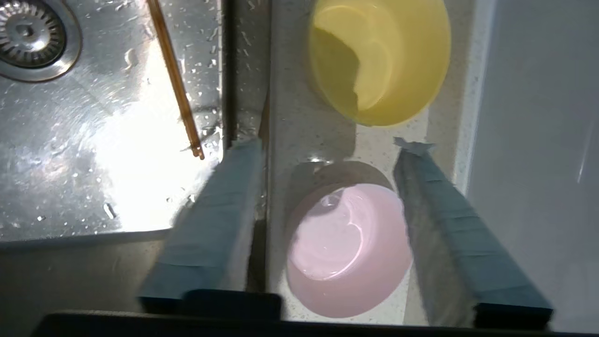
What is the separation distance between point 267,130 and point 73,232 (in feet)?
1.112

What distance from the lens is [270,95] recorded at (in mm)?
254

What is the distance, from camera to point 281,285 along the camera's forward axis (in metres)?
0.281

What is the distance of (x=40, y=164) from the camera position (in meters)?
0.390

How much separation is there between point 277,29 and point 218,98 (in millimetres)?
205

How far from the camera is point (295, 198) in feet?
0.905

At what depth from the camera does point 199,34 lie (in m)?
0.408

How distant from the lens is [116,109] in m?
0.403

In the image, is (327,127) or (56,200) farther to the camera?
(56,200)

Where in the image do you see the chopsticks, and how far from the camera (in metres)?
(175,77), 0.411 metres

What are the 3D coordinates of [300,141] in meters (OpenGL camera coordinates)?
(0.000, 0.025, -0.268)

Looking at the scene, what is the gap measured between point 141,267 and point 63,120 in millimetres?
222

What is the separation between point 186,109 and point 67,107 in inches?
5.72

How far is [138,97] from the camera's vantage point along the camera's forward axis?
407mm

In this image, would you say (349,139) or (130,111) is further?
(130,111)

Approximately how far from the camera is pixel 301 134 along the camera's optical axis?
10.53 inches

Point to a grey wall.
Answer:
[538, 140]

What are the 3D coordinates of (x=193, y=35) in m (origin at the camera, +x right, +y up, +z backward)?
(-0.144, 0.180, -0.407)

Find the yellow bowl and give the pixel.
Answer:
[380,59]

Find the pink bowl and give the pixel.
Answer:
[348, 251]
